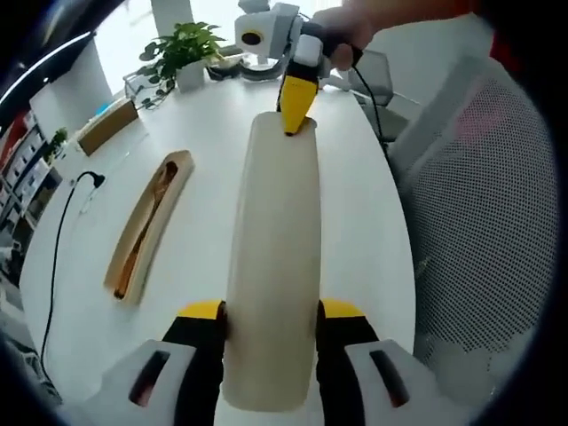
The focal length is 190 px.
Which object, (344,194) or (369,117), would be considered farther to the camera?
(369,117)

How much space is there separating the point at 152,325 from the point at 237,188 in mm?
196

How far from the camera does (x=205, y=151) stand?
298 mm

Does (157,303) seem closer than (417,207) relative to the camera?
Yes

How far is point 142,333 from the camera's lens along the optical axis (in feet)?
0.429

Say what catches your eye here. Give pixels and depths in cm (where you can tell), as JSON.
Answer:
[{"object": "potted plant", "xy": [182, 49]}, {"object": "wooden box", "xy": [106, 124]}, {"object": "black cable", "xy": [59, 231]}, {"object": "white table", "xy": [204, 266], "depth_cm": 17.7}, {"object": "grey mesh chair", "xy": [479, 222]}, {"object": "long cream case lid", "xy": [273, 266], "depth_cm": 10.1}]

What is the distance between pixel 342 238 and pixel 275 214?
10.5cm

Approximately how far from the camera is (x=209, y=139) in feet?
1.053

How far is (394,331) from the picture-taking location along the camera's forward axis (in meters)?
0.125

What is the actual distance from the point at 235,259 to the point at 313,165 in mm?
84

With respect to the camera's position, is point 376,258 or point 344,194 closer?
point 376,258

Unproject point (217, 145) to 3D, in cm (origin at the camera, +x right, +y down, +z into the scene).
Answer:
(-10.6, -12.2, 30.3)

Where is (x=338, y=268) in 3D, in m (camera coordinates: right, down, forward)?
(0.058, 0.051, 0.169)

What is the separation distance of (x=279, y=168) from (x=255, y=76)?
62.4 cm

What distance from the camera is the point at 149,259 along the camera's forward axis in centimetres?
17.9

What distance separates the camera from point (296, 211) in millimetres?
114

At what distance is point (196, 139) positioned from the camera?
0.329m

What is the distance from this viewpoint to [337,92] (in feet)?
1.471
